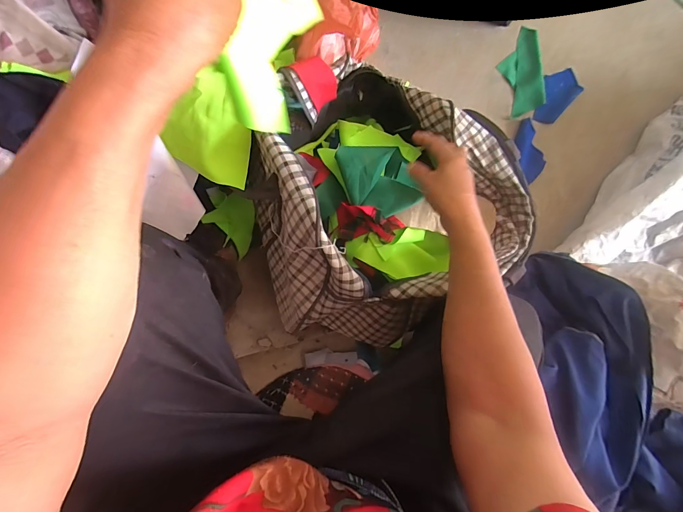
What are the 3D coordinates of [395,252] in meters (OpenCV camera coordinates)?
(0.084, -0.006, 0.532)

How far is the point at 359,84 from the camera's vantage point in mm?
564

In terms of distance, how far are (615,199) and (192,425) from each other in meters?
0.818

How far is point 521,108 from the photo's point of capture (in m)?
0.722

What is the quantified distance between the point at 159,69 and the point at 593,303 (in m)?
0.656

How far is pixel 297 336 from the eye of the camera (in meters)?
0.646

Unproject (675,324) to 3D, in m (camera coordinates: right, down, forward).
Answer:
(0.513, 0.105, 0.519)

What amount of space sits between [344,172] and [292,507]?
411 mm

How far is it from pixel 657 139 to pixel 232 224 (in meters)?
0.866

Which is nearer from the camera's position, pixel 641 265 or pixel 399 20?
pixel 641 265

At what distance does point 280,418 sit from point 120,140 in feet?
0.904

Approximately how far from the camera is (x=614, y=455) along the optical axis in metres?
0.469

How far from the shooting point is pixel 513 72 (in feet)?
2.365

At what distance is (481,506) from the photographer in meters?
0.259

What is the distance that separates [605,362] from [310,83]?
1.998 feet

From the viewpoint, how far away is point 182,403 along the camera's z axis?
0.257 metres

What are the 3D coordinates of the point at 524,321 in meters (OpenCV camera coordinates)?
(0.220, 0.079, 0.407)

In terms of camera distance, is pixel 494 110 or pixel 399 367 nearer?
pixel 399 367

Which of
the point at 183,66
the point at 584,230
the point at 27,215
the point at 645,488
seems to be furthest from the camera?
the point at 584,230

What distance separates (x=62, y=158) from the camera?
15.1cm

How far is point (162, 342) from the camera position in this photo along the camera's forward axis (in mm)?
238

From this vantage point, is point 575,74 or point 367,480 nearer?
point 367,480

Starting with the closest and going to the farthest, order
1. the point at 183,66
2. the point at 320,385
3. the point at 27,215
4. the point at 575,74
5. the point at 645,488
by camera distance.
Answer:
the point at 27,215 < the point at 183,66 < the point at 320,385 < the point at 645,488 < the point at 575,74
